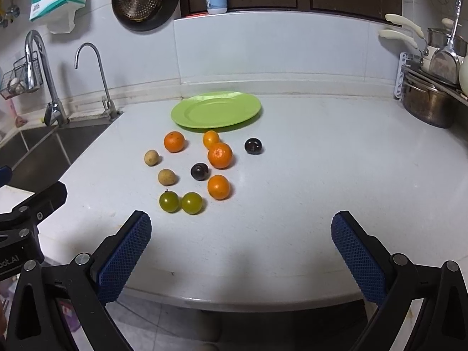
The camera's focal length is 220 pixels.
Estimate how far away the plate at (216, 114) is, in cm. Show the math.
Actual size ≈ 21.8 cm
Opposite edges: (170, 115), (262, 107)
Apparent size = √((262 − 170)² + (115 − 107)²) = 92 px
Distance = focal length × actual size / apparent size = 220 × 21.8 / 92 = 52.1 cm
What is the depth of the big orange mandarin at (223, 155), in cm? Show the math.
Actual size ≈ 4.1 cm
Opposite edges: (207, 155), (233, 155)
Apparent size = 233 − 207 = 26 px
Distance = focal length × actual size / apparent size = 220 × 4.1 / 26 = 34.7 cm
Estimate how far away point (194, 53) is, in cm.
59.0
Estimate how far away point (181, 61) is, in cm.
60.4
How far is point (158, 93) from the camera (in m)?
0.647
